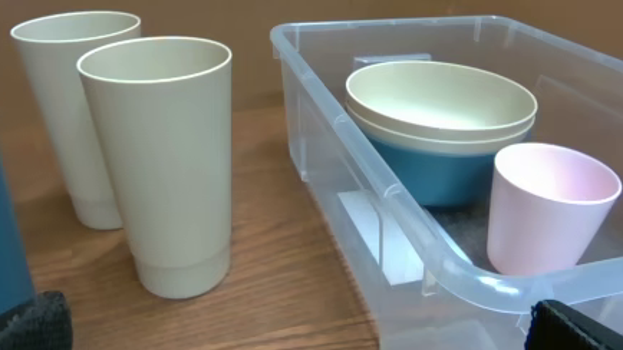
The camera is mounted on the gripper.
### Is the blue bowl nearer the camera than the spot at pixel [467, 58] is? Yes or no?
Yes

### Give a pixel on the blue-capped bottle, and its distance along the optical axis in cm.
There isn't a blue-capped bottle in this view.

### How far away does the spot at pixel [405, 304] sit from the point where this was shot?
~24.6 centimeters

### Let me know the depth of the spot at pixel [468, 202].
~40.9 centimeters

